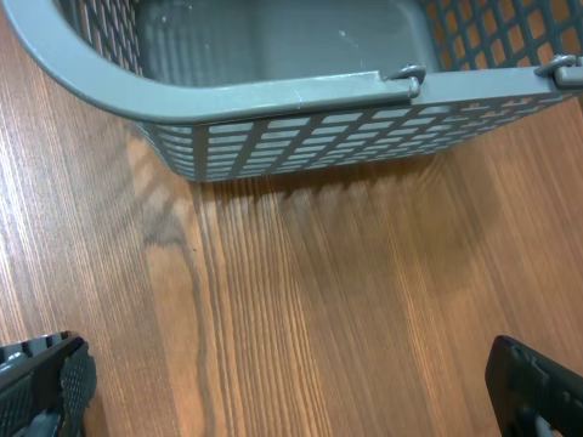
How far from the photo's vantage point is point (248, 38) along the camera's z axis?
0.473 m

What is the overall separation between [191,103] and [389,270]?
1.203 ft

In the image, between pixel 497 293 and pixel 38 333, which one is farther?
pixel 497 293

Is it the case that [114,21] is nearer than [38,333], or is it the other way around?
[114,21]

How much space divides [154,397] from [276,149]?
0.275 meters

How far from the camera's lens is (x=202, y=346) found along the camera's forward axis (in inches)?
16.09

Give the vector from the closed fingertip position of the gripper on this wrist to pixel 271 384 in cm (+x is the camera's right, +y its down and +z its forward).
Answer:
(-2.0, 14.2, 32.2)

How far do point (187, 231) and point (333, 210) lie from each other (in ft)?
0.558

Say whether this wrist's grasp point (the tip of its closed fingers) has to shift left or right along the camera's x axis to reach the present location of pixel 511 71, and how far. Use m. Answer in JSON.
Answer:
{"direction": "right", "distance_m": 0.121}

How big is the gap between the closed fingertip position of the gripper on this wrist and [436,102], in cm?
15.7

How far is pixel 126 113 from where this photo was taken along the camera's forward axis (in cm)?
15.7

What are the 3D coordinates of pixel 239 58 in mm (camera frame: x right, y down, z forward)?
(-61, -189, 466)

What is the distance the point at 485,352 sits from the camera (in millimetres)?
482

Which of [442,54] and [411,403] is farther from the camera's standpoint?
[442,54]

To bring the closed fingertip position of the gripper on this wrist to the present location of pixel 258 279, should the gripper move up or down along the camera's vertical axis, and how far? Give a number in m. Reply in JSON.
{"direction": "down", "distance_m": 0.034}

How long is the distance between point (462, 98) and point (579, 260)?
480 mm

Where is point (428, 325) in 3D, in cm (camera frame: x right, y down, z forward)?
(16.4, 12.9, 47.2)

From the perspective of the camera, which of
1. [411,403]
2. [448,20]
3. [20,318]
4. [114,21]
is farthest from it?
[448,20]

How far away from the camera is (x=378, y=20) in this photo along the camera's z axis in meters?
0.517

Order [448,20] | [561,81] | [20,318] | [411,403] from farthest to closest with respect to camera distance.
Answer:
[448,20]
[411,403]
[20,318]
[561,81]

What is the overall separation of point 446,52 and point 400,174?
16.7 centimetres

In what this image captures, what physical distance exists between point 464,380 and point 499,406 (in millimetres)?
439

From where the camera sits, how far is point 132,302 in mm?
402

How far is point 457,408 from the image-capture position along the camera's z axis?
46.0cm

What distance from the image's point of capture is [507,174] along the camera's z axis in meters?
0.545

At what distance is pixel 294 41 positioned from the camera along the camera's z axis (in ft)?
1.592

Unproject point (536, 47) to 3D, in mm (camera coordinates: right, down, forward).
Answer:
(229, -160, 366)
